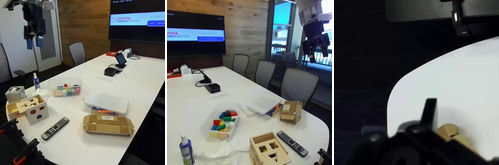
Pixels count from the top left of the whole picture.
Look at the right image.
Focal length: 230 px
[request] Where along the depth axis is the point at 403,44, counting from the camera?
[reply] 1.640 m from the camera.
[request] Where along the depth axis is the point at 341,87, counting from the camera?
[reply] 1.864 m from the camera.
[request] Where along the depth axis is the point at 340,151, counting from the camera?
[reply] 1.898 m from the camera.
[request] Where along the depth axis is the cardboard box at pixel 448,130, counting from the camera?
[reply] 0.673 m from the camera.
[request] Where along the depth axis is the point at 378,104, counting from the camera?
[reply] 1.746 m from the camera.
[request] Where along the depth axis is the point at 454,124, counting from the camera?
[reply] 0.726 m from the camera.
